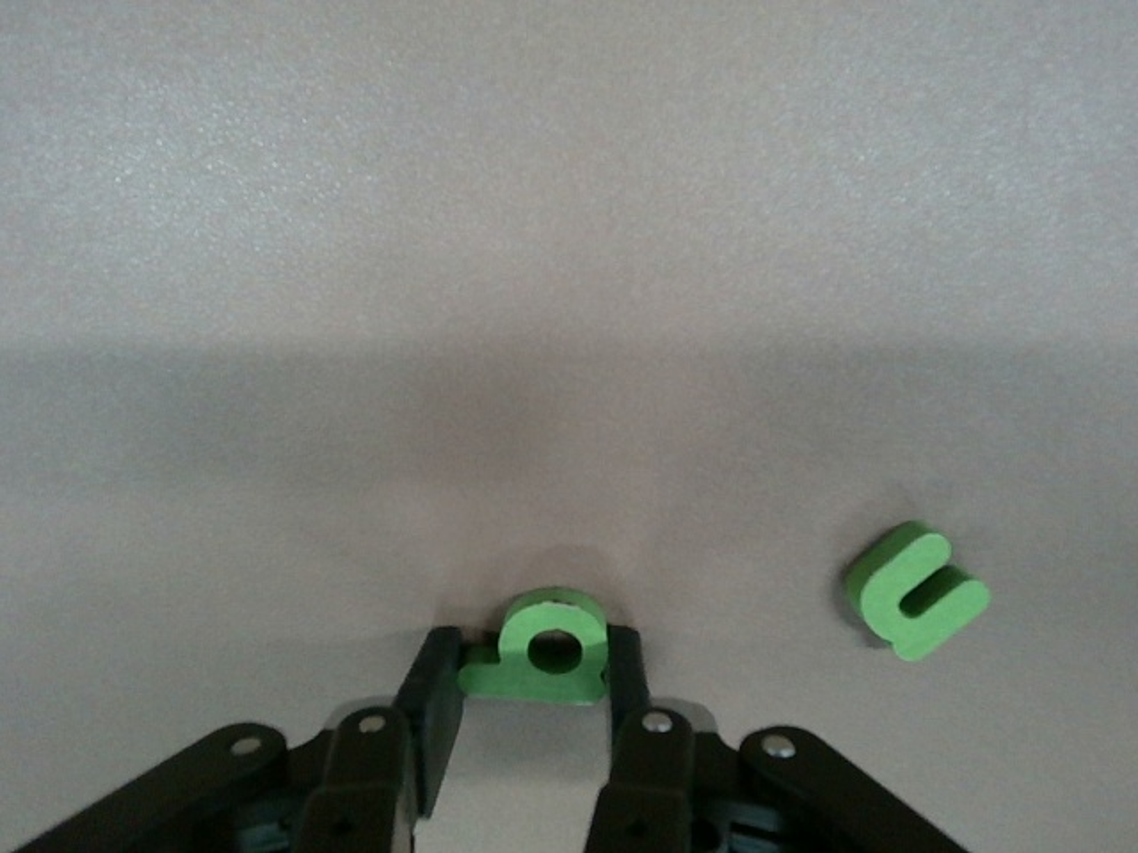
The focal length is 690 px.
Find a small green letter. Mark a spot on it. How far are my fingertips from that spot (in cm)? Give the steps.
Where the fingertips would meet: pixel (531, 694), depth ≈ 16.4 cm
Small green letter: pixel (911, 596), depth ≈ 15.1 cm
Ahead = object depth − fingertip depth = 15.1 − 16.4 = -1.3 cm
Right of the fingertips ≈ 8.4 cm
Down from the fingertips ≈ -2.7 cm
Straight-line distance = √(ahead² + right² + down²) = √((-1.3)² + 8.4² + (-2.7)²) = 8.9 cm
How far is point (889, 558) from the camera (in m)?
0.14
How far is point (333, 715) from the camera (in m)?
0.16
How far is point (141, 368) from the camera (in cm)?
14.1
